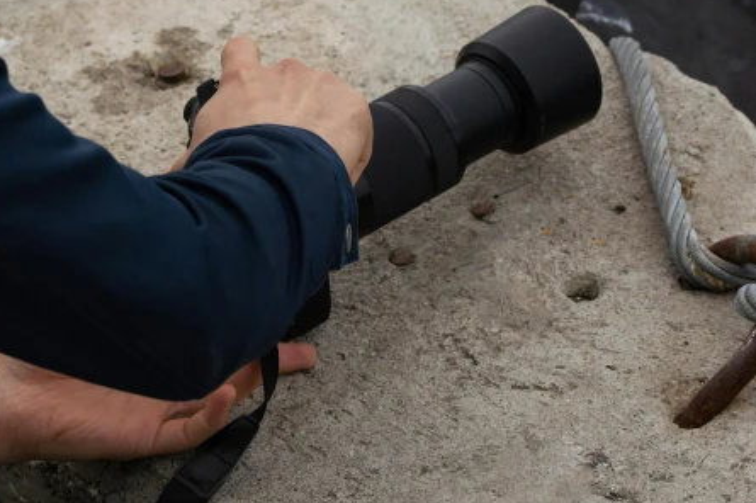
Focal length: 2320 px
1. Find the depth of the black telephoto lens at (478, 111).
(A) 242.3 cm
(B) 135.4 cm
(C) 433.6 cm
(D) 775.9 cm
B
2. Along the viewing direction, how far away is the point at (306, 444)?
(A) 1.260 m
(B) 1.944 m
A
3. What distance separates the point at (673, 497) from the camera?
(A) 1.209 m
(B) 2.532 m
A
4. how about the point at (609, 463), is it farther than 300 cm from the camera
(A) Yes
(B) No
B
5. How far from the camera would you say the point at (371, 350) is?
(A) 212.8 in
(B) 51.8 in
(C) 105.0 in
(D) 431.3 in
B
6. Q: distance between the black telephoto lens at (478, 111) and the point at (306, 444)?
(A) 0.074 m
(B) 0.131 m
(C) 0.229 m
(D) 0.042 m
C
